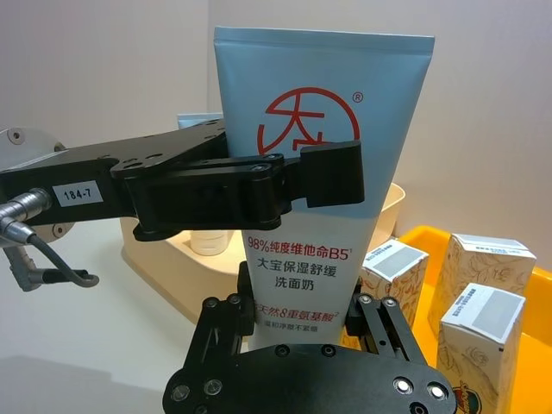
Question: how far pixel column 256, row 21 from the white bottle at column 208, row 242
Use inches.
Answer: 17.9 inches

Question: Based on this photo, what's the distance between pixel column 454, row 206 and pixel column 401, row 302 (inches)?
Answer: 9.9 inches

Question: Need depth of the white bottle at column 208, row 242 from the camera. Use inches.
Answer: 17.0 inches

Question: I need to know: is pixel column 281, row 140 over 9 inches from the camera?
Answer: nope

Question: How much extra depth does pixel column 208, row 91 have over pixel column 401, row 302 (inches)?
Answer: 22.1 inches

Question: Next: pixel column 256, row 21 or pixel column 373, row 29, which is closer to the camera?
Answer: pixel column 373, row 29

Question: Let me know the depth of pixel column 454, row 206. Use inches.
Answer: 18.0 inches

